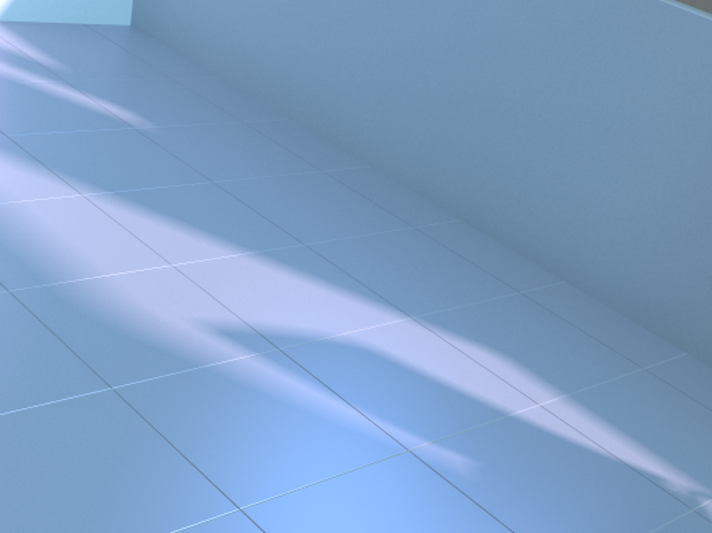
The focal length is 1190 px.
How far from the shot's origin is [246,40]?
12.1 ft

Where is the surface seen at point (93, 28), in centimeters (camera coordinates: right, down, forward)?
(-88, -80, 393)

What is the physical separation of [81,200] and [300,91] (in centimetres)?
105

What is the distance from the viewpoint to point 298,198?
9.94ft

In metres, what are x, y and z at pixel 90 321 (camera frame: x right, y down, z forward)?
(-0.49, 0.10, 2.20)

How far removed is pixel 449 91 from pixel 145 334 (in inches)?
50.6

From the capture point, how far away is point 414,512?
6.33ft

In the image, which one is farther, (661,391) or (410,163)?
(410,163)

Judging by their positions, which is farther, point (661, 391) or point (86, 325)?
point (661, 391)

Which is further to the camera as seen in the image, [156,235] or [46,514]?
[156,235]

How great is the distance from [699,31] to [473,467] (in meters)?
1.17

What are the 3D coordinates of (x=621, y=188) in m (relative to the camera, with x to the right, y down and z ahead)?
(0.62, -0.18, 2.84)

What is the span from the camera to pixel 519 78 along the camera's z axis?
3.00 meters

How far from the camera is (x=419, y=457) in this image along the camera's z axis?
2.08 m

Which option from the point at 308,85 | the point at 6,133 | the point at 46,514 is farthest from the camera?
the point at 308,85

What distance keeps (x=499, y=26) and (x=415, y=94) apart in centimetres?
33

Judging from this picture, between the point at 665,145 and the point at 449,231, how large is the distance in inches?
23.8

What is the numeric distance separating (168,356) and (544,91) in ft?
4.18

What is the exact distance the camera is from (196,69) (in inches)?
150

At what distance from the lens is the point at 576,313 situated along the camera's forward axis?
282 centimetres

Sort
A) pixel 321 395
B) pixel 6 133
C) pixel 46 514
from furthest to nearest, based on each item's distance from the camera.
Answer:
1. pixel 6 133
2. pixel 321 395
3. pixel 46 514

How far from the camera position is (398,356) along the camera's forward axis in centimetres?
240

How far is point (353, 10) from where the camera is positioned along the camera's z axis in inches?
132
